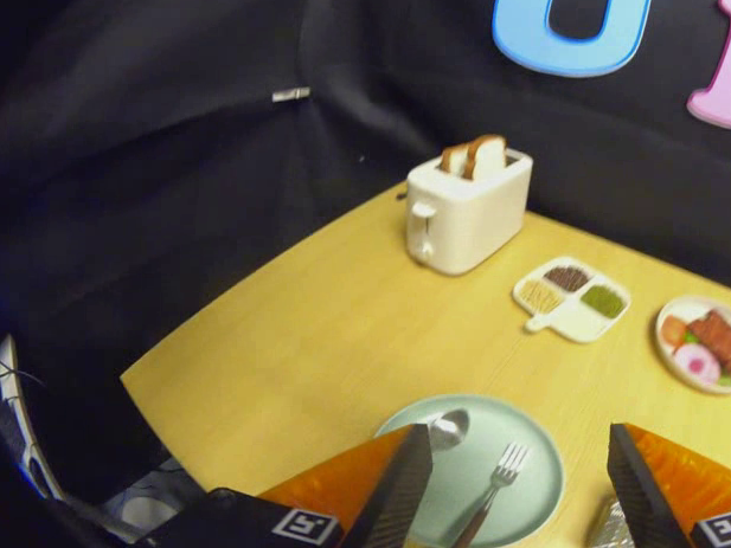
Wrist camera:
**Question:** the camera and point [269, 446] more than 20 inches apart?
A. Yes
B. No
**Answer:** B

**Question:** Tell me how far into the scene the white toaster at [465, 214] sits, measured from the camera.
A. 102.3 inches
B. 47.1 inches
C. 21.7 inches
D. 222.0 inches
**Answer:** C

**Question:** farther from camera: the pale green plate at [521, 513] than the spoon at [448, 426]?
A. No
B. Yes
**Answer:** A

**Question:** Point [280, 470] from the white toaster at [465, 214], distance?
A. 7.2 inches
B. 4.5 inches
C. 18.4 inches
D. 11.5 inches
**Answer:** C

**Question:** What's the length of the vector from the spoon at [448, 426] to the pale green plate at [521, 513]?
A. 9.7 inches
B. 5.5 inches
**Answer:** B

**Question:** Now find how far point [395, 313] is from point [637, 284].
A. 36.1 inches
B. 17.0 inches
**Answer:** B

